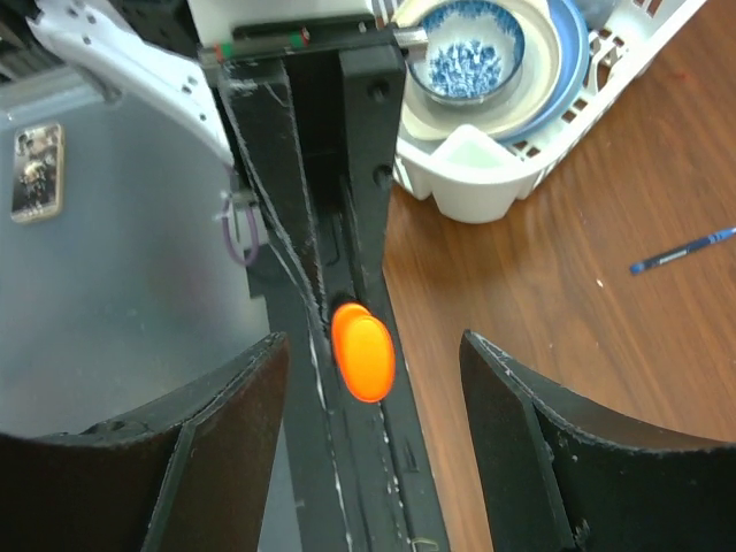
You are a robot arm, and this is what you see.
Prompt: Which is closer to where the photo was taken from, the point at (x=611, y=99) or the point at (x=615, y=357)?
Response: The point at (x=611, y=99)

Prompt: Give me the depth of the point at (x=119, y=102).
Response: 674 mm

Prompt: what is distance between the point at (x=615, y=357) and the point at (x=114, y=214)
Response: 651 mm

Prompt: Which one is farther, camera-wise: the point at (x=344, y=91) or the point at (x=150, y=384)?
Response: The point at (x=150, y=384)

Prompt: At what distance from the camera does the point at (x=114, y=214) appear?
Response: 617 mm

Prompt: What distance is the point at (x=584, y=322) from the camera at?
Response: 482 mm

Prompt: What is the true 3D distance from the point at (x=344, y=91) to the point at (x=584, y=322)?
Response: 419 mm

